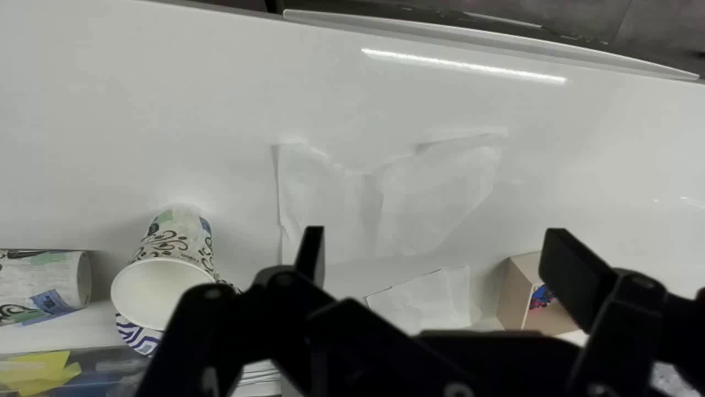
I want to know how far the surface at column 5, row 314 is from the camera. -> It's about 40.7 centimeters away.
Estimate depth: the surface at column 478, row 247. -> About 59.2 centimeters from the camera.
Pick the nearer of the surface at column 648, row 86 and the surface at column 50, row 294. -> Closer: the surface at column 50, row 294
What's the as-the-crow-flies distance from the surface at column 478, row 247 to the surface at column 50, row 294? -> About 52.2 centimeters.
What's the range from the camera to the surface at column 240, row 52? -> That's 38.7 centimeters.
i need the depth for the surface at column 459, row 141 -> Maybe 49.0 centimeters.
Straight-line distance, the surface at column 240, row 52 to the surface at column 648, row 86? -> Around 49.6 centimeters, point to point.
